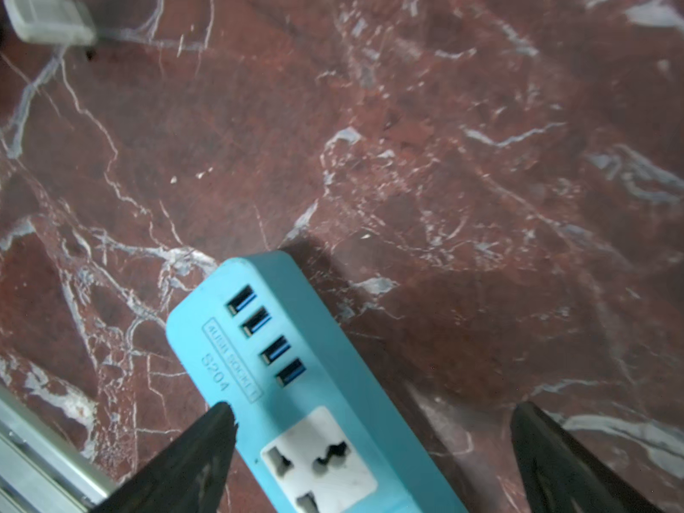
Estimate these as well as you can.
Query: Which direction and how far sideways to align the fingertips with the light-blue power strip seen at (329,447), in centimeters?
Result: left 1.7cm
